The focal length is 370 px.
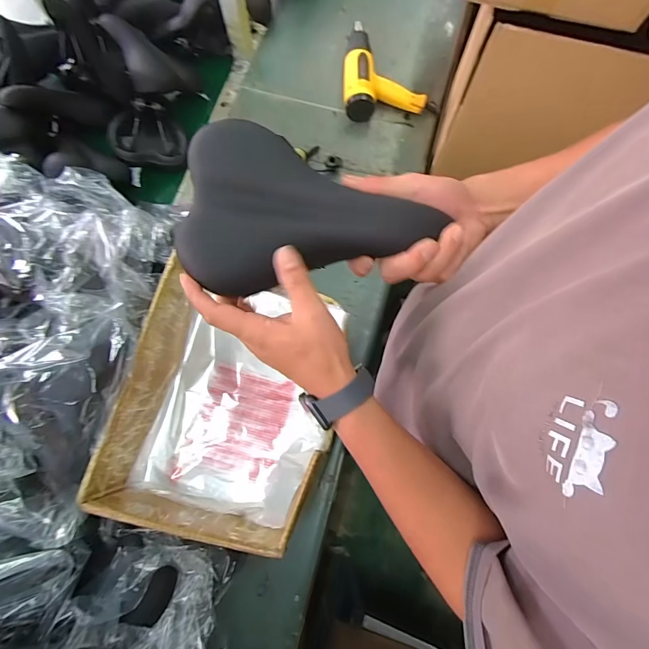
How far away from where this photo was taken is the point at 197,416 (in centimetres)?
68.0

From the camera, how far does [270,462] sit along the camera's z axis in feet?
2.178

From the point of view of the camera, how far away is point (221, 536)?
50.5cm

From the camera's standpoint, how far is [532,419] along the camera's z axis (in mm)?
213

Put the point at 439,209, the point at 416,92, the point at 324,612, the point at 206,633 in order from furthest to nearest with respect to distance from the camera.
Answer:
1. the point at 324,612
2. the point at 416,92
3. the point at 206,633
4. the point at 439,209

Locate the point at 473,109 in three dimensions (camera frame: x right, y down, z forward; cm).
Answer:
(26.9, -38.7, 67.4)

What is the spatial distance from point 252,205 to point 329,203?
0.068 m

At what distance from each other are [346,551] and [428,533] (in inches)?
43.79

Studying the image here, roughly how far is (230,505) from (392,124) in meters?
0.896

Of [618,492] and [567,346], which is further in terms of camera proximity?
[567,346]

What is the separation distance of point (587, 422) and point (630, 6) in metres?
0.673

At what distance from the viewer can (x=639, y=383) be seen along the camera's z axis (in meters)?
0.164

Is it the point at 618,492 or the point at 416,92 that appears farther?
the point at 416,92

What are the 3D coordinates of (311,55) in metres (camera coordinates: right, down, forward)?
(-0.034, -0.690, 0.962)

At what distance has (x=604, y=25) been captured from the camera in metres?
0.558

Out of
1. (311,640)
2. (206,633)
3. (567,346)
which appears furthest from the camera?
(311,640)

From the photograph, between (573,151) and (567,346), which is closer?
(567,346)

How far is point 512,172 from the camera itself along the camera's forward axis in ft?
1.265

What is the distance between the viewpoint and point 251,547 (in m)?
0.494

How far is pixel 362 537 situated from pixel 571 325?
1.279 metres

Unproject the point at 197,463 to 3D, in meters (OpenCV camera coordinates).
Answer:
(-0.221, 0.241, 0.653)

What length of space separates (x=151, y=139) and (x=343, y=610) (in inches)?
54.32

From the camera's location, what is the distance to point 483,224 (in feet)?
1.238
